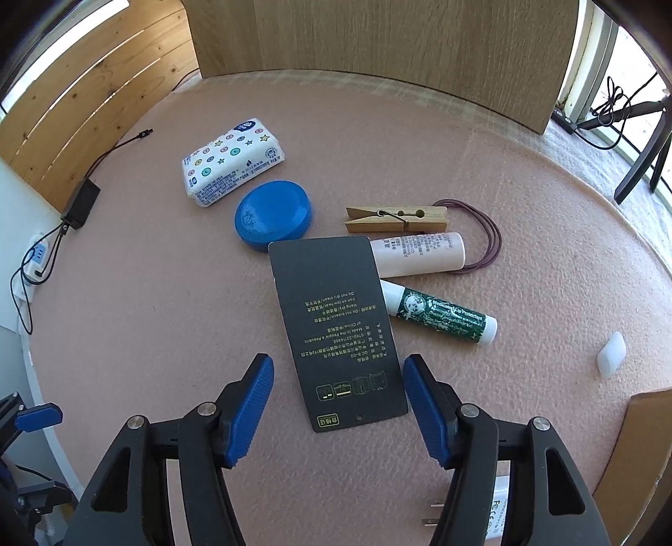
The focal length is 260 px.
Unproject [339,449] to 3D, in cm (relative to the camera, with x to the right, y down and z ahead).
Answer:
(0.1, 8.0, 11.4)

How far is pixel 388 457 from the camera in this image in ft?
0.361

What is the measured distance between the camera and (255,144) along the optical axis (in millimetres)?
157

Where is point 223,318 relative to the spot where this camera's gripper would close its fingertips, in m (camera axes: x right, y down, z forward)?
(-0.070, -0.020, 0.017)

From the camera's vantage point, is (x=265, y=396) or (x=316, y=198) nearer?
(x=265, y=396)

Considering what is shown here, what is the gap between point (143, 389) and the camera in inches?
5.40

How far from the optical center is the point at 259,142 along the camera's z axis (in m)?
0.157

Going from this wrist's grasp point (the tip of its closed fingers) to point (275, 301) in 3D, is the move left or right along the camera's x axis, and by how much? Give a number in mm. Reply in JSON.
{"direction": "left", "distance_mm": 36}

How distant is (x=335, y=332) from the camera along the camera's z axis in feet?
0.386

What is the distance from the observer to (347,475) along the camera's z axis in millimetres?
109

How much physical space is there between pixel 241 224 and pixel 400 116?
169mm

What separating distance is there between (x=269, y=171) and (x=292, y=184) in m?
0.041

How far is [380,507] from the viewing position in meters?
0.100

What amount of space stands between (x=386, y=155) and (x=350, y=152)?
27mm

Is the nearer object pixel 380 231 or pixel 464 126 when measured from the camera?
pixel 380 231

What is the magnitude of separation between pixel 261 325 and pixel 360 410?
71 millimetres

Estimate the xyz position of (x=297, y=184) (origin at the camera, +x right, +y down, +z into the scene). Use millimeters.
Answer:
(-28, -77, 173)

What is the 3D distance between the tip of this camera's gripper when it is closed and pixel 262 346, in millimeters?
44

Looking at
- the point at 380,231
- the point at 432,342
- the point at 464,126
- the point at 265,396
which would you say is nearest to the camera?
the point at 265,396

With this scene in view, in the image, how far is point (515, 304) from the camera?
12.6 centimetres

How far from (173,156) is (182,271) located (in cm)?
16.5

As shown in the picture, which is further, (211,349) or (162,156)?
(162,156)

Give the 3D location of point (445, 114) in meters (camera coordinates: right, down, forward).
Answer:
(0.102, -0.167, 0.187)

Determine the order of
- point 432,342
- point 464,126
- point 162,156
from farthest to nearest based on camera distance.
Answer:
point 162,156
point 464,126
point 432,342

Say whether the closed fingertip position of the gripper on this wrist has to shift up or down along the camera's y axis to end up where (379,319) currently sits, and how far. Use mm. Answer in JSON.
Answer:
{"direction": "up", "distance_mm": 24}

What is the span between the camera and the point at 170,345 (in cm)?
14.5

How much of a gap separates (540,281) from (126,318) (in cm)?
30.1
